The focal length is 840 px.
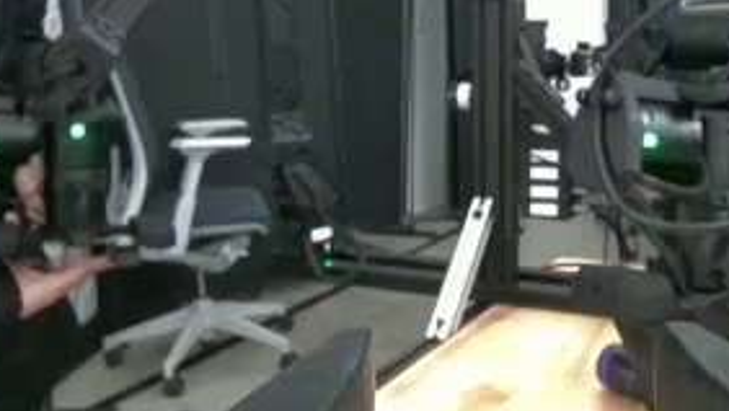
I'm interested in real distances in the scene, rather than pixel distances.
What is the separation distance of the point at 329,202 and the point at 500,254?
22.2 centimetres

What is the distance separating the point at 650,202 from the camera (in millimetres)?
518

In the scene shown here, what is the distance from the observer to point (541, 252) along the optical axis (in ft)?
3.10

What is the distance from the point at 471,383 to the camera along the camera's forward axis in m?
0.64

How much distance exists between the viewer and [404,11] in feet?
12.11

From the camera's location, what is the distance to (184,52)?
316.4cm

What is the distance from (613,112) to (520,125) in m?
0.30

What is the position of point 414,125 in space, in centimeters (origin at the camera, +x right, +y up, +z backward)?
(24.3, 36.5, -385.1)

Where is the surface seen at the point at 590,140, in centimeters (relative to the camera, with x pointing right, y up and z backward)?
(14.1, 4.0, -51.1)

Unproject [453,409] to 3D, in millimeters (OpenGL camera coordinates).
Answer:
(66, -147, -598)

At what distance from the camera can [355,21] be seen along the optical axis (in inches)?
149.56

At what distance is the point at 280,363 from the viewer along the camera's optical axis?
3.07 metres

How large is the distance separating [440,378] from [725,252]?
25.0 cm

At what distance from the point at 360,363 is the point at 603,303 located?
445mm

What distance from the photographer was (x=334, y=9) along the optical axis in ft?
12.62

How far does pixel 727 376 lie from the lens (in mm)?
85
